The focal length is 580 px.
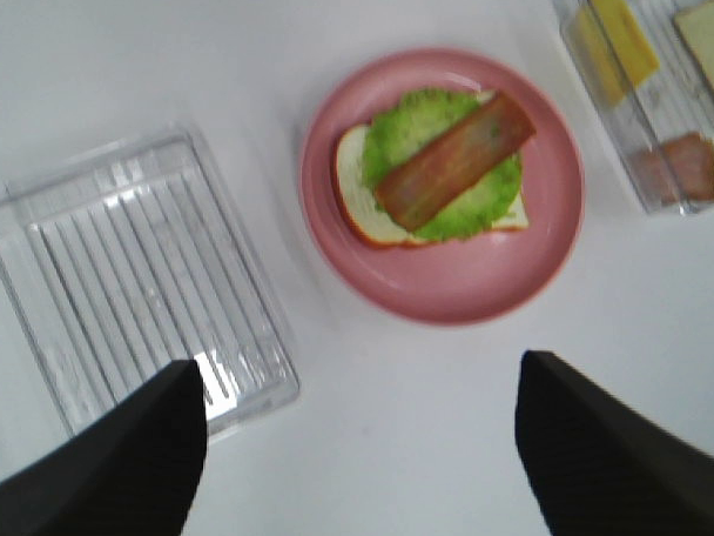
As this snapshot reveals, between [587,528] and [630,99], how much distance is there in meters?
0.405

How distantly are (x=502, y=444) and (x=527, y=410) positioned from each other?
1.115 feet

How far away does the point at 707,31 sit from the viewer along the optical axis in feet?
1.505

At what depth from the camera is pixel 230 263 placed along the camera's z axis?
413mm

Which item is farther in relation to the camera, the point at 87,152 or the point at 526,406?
the point at 87,152

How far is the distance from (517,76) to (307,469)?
0.319 m

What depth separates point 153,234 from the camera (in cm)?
40.7

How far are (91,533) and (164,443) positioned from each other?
25mm

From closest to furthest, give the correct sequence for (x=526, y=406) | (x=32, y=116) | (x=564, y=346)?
(x=526, y=406) < (x=32, y=116) < (x=564, y=346)

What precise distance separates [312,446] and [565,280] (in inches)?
8.94

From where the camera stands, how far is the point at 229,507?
1.313 ft

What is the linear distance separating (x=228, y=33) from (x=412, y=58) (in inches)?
5.49

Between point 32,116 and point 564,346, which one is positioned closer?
point 32,116

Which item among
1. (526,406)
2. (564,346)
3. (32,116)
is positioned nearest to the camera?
(526,406)

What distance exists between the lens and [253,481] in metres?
0.404

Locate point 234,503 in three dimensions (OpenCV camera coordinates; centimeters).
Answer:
(-8.3, 15.8, 40.1)

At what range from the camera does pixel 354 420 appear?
1.369ft

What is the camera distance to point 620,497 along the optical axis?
8.1cm

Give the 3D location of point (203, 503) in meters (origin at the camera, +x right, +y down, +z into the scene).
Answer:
(-0.102, 0.157, 0.398)

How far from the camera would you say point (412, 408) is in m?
0.424

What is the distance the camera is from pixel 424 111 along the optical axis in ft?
1.367

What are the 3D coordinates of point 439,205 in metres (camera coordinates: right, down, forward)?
(0.059, -0.045, 0.410)

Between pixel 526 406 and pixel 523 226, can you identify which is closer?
pixel 526 406
